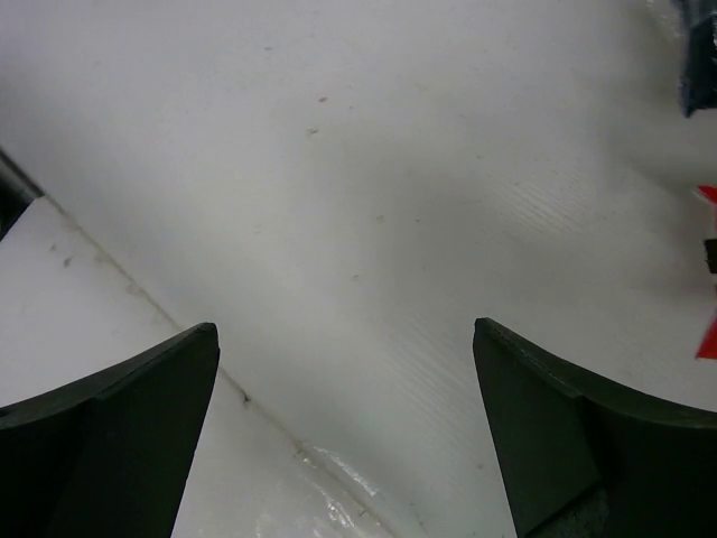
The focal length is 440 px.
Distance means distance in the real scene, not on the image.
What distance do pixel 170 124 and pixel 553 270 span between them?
320 mm

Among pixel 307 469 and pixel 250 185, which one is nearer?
pixel 307 469

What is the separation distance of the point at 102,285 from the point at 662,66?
445mm

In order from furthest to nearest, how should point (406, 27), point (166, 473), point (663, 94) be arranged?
point (406, 27)
point (663, 94)
point (166, 473)

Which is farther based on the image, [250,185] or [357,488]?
[250,185]

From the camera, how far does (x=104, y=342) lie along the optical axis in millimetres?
346

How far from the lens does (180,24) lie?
381mm

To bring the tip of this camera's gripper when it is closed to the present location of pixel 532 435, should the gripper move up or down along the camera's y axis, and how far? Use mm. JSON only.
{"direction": "down", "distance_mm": 17}

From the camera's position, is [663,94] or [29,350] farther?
[29,350]

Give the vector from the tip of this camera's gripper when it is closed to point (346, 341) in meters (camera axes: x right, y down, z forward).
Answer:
(-0.005, 0.029, 0.162)

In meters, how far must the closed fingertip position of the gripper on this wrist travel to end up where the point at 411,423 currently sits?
0.17

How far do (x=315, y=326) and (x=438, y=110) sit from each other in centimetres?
18.2

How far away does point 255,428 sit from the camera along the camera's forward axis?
0.31 m

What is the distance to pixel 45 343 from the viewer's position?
35.6cm

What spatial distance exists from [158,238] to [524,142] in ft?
0.94

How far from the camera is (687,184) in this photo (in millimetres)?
285

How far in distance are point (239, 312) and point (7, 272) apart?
0.22m

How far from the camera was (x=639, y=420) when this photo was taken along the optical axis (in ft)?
0.21

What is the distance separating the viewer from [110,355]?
1.126 ft

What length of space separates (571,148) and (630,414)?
277 millimetres

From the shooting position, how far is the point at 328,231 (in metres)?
0.33

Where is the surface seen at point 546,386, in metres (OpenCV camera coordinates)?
(0.038, 0.023, 0.090)

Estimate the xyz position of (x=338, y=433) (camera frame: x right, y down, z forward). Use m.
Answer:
(-0.015, 0.110, 0.302)

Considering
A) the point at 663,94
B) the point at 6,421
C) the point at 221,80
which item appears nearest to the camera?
the point at 6,421

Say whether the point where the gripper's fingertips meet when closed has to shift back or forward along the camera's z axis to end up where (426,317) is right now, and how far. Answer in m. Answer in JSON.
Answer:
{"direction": "forward", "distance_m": 0.154}

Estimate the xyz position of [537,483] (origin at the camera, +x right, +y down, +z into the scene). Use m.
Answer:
(0.039, 0.046, 0.096)

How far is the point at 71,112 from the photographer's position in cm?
38.9
